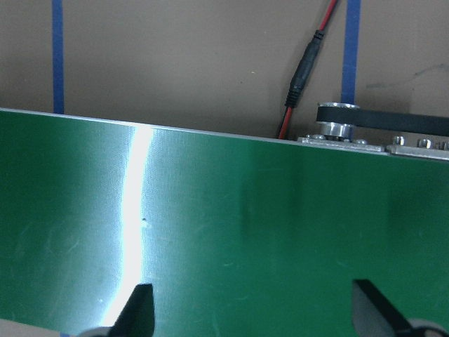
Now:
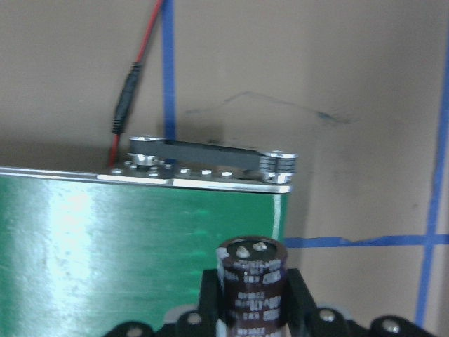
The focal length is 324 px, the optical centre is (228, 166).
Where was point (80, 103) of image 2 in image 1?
[253, 75]
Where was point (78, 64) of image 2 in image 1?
[256, 35]
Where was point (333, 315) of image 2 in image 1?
on the gripper
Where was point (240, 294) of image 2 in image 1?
out of view
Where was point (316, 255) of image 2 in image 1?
out of view
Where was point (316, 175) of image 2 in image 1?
out of view
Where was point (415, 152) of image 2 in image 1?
out of view
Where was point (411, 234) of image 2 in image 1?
out of view
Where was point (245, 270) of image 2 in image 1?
out of view
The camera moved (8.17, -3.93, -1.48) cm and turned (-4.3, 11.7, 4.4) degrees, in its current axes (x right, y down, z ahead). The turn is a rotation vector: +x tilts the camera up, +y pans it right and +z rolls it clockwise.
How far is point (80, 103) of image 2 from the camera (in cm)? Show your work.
In image 1: (253, 75)
Lens distortion: small
With the camera's turn undone = (253, 75) rotated by (4.3, -11.7, -4.4) degrees = (178, 48)
Parallax in x = 178 - 80 = 98 px
Pixels from centre = 178 - 228 = -50 px
Depth = (focal length * move right - pixels from centre * move ahead) / parallax = (324 * 8.17 - (-50) * (-1.48)) / 98 = (2647.08 - 74) / 98 = 2573.08 / 98 = 26.3 cm
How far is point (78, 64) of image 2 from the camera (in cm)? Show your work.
In image 1: (256, 35)
Lens distortion: small
With the camera's turn undone = (256, 35) rotated by (4.3, -11.7, -4.4) degrees = (178, 5)
Parallax in x = 178 - 78 = 100 px
Pixels from centre = 178 - 228 = -50 px
Depth = (focal length * move right - pixels from centre * move ahead) / parallax = (324 * 8.17 - (-50) * (-1.48)) / 100 = (2647.08 - 74) / 100 = 2573.08 / 100 = 25.7 cm
